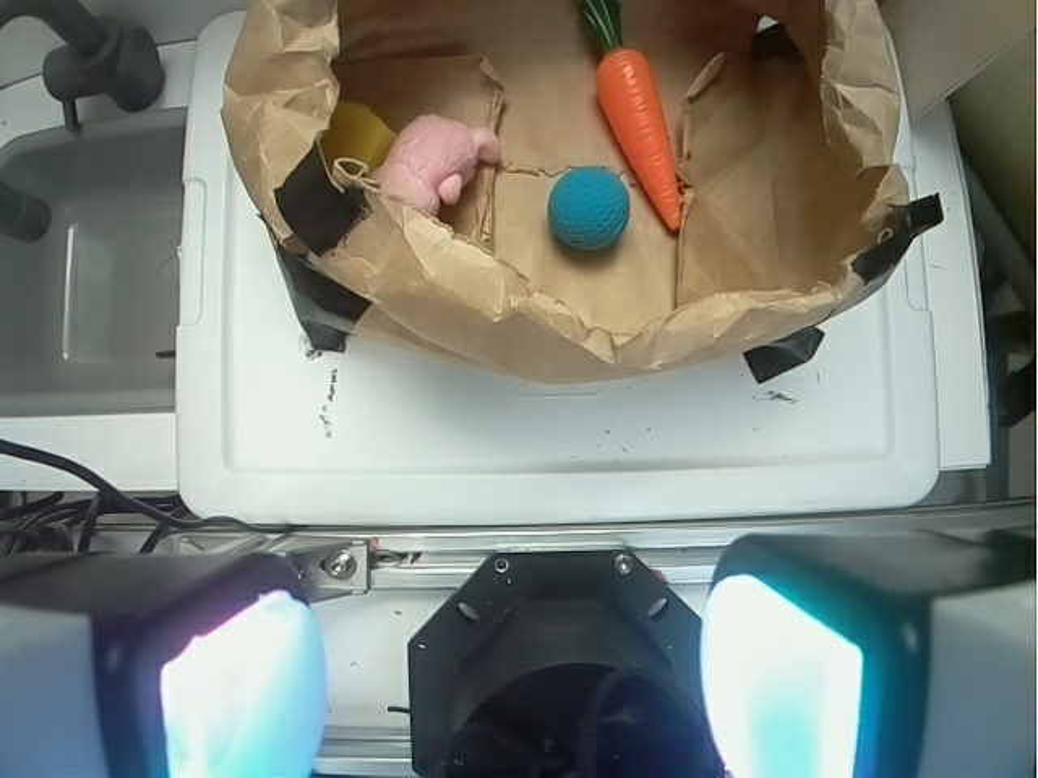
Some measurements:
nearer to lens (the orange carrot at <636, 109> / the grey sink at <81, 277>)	orange carrot
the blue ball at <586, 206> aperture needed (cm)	4
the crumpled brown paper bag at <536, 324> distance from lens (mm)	159
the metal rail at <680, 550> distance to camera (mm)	277
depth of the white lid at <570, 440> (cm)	28
